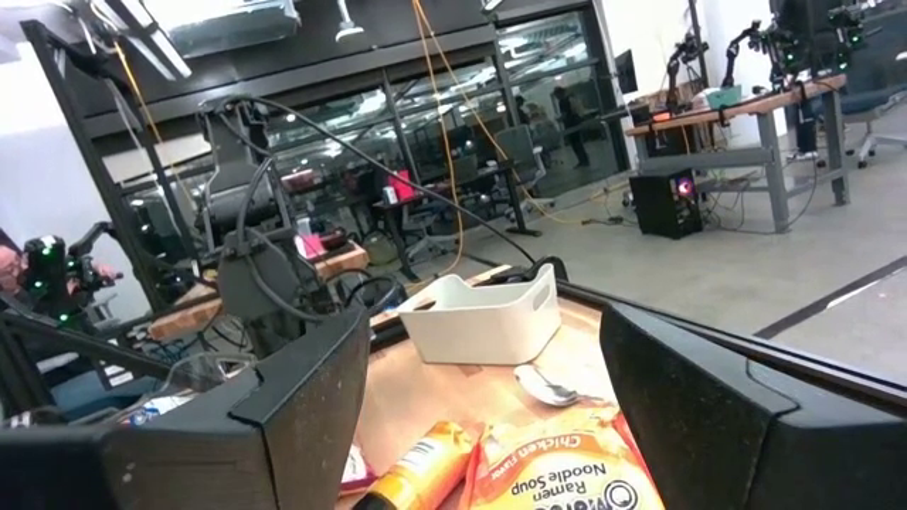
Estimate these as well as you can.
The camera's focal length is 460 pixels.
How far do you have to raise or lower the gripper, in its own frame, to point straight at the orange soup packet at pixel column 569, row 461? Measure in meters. Down 0.193 meters
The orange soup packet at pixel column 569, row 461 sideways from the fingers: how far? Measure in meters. Right 0.071 meters
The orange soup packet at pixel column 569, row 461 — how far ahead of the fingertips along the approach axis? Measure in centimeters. 15.2 centimeters
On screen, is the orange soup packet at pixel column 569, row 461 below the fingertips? Yes
